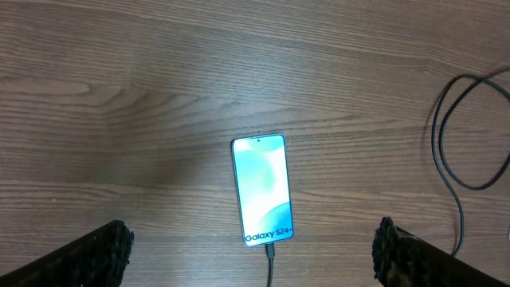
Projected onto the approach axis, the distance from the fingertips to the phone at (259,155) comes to 9.7 inches.
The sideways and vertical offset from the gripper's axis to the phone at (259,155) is 0.2 inches right and 4.0 inches down.
